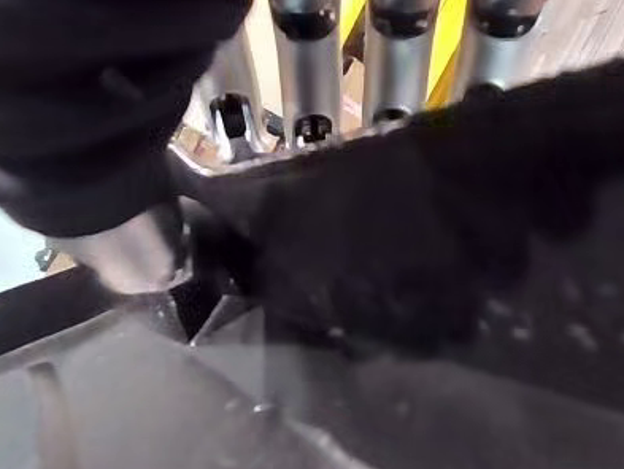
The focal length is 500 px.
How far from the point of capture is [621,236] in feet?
0.173

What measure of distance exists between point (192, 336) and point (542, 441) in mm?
82

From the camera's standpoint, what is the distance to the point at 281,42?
0.116m

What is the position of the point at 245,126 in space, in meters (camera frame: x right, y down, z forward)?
(-0.017, -0.028, 0.128)

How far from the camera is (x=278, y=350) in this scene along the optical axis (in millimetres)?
109

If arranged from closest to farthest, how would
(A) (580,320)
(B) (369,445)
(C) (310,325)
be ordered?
(A) (580,320), (B) (369,445), (C) (310,325)

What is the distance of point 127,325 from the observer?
5.58 inches

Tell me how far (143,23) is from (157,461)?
75 mm

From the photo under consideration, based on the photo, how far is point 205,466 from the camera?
89mm

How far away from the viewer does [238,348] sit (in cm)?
11.4

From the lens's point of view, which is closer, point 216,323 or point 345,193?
point 345,193

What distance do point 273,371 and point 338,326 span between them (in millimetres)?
17

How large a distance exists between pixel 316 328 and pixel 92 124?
0.062 metres

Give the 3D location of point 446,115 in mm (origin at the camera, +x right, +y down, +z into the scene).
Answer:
(16, -14, 59)

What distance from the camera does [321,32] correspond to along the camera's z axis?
10.9 centimetres

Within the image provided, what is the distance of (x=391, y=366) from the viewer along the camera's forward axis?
0.301ft

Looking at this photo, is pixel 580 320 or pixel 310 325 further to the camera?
pixel 310 325

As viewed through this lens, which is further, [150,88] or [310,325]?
[310,325]

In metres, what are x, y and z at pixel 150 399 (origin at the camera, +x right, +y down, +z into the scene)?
(-0.034, 0.035, 0.108)

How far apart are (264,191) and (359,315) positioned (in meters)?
0.030

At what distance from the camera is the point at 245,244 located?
10.9 cm

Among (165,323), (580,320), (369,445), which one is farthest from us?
(165,323)
